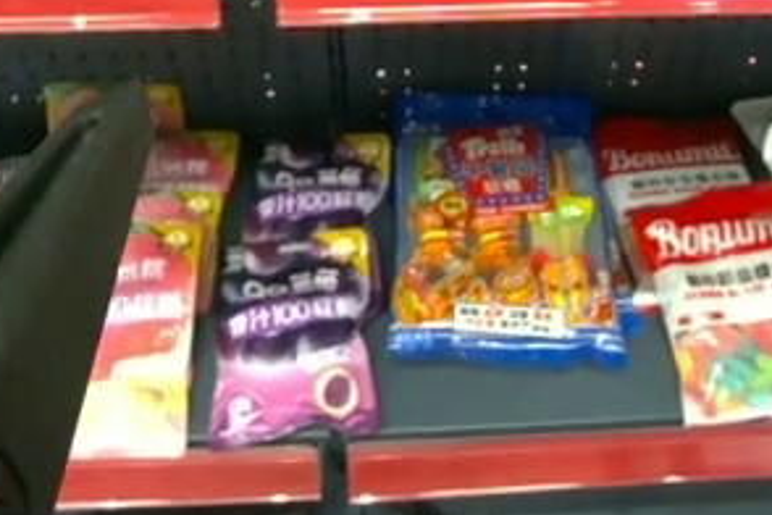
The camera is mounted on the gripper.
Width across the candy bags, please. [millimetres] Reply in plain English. 151 mm, roughly.
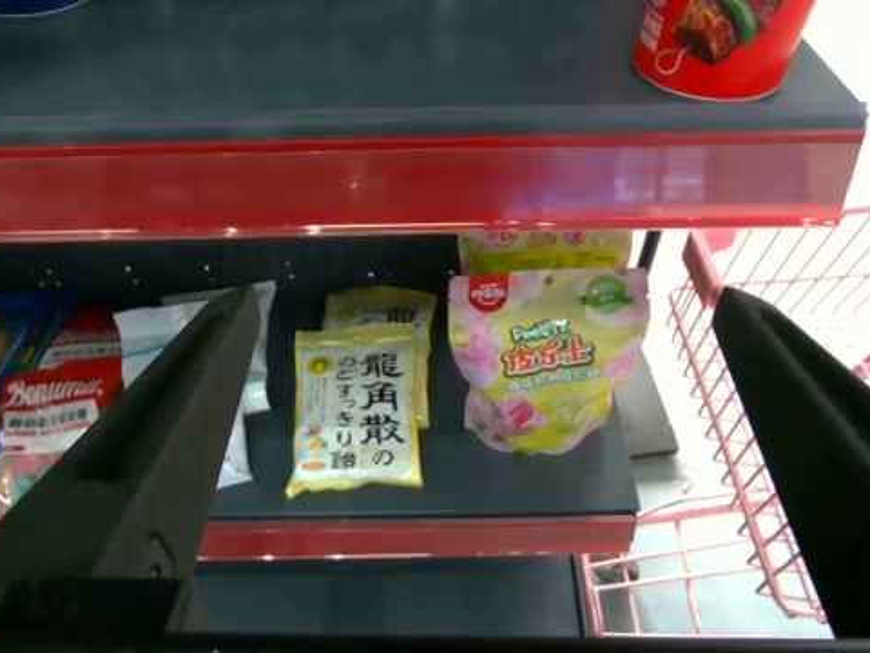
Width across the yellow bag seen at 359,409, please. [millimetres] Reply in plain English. 141 mm, roughly.
